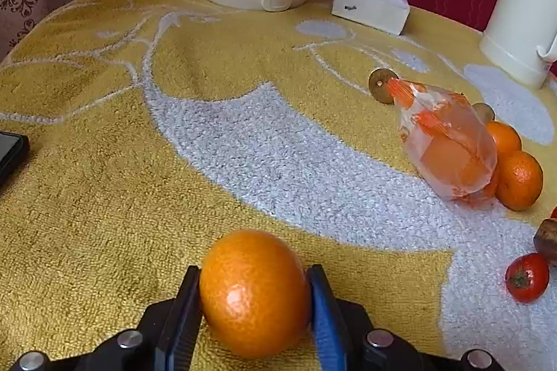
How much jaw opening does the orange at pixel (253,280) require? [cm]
Looks like 3.4 centimetres.
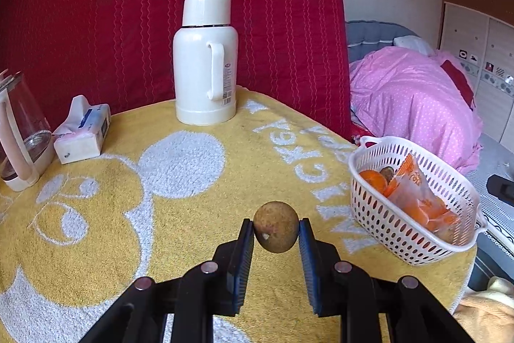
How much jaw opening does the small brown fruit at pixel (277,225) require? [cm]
Looks like 2.3 centimetres.
